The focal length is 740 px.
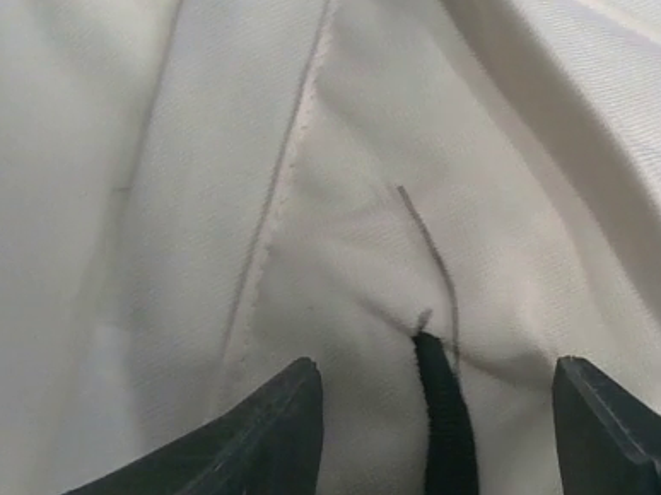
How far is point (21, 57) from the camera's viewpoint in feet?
0.602

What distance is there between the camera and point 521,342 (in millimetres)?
152

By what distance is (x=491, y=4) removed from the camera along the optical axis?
0.531 ft

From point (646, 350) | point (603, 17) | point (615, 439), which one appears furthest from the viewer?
point (603, 17)

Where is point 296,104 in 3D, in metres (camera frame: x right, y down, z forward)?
(-0.007, -0.031, 0.165)

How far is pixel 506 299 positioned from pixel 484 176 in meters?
0.027

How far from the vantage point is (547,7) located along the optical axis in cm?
16.5

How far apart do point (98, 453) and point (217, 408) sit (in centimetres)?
2.7

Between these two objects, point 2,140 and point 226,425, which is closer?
point 226,425

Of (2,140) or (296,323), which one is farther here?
(2,140)

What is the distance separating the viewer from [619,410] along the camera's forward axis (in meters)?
0.102

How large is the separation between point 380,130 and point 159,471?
9.4cm

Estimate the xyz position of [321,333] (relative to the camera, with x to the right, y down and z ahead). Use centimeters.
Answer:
(-0.1, 1.8, 15.7)

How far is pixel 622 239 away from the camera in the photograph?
0.154 metres

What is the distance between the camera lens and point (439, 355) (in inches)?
6.06

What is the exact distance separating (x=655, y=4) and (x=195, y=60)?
117mm

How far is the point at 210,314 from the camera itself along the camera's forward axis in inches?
6.35

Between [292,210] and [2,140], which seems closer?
[292,210]

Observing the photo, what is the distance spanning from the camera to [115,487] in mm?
85

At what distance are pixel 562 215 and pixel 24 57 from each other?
0.128m

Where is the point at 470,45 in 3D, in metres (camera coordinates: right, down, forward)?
(0.031, -0.045, 0.163)

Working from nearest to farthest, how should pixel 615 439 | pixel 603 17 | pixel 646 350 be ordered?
pixel 615 439
pixel 646 350
pixel 603 17

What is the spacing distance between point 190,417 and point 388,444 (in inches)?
1.66
